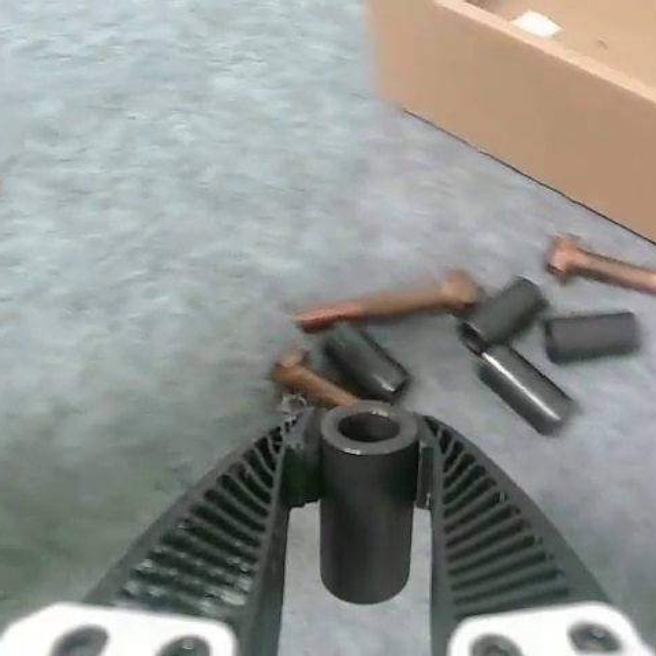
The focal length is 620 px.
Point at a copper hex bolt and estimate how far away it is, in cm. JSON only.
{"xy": [455, 293], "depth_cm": 25.1}
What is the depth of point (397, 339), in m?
0.254
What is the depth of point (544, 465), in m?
0.230
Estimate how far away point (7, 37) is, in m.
0.343
